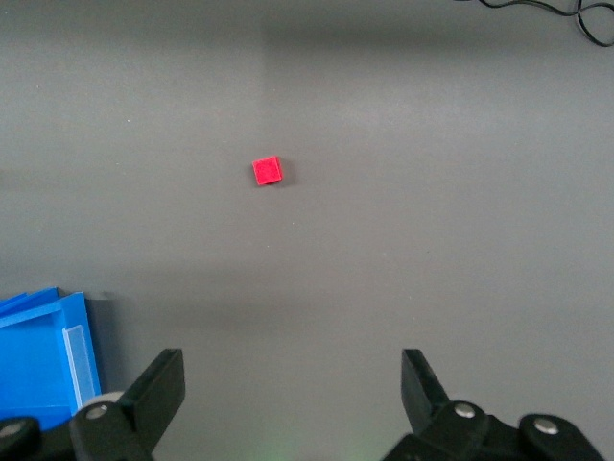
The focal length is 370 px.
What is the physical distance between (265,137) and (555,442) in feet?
1.780

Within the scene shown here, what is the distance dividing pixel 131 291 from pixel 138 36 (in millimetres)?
404

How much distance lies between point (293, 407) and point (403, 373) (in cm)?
57.4

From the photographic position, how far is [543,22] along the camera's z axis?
53.7 cm

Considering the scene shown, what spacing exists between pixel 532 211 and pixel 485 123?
0.161 metres

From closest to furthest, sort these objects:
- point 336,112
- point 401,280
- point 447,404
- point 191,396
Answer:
point 447,404, point 336,112, point 401,280, point 191,396

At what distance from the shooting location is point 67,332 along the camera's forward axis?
525 mm

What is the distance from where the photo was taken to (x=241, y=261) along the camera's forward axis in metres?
0.613

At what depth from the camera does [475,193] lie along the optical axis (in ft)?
1.920

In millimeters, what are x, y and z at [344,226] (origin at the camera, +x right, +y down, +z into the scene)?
(57, -9, 599)

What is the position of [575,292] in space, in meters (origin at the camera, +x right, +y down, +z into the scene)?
(0.440, 0.100, 0.610)

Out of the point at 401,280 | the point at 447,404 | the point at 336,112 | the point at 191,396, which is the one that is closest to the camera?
the point at 447,404

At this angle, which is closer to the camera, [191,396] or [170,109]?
[170,109]

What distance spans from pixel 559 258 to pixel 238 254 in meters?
0.526

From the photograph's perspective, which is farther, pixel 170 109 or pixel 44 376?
pixel 44 376

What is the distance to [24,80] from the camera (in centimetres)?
57.0

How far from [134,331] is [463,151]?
24.45 inches

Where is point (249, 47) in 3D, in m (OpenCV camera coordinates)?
(-0.089, -0.277, 0.554)

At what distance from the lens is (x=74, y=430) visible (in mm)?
99

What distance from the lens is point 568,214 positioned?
23.12 inches

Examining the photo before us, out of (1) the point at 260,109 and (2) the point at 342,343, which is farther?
(2) the point at 342,343

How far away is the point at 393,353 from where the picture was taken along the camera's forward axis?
0.634 meters

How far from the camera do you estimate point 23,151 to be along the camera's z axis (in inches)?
23.23
